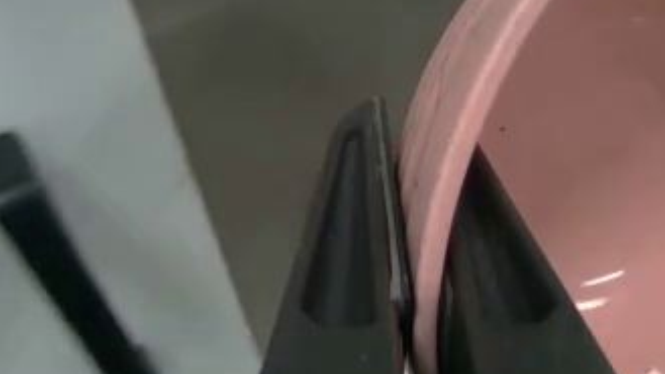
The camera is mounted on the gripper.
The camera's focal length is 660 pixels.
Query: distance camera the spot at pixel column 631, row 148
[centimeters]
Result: approx. 14.9 cm
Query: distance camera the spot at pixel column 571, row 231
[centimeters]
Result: approx. 15.2 cm
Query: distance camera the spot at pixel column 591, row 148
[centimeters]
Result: approx. 14.6 cm
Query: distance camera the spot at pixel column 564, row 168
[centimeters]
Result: approx. 14.5 cm
